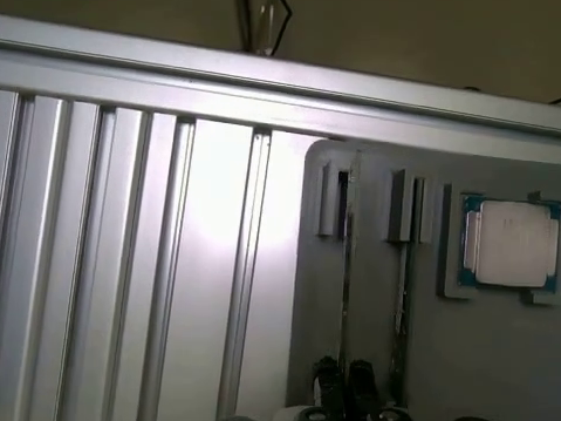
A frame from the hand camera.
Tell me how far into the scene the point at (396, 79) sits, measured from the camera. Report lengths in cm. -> 25 cm
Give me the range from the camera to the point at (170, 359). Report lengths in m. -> 0.23 m
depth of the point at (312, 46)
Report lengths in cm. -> 110 cm
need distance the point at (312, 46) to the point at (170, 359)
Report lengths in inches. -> 39 in
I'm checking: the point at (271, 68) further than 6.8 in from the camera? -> yep
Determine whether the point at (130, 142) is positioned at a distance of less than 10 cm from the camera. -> nope
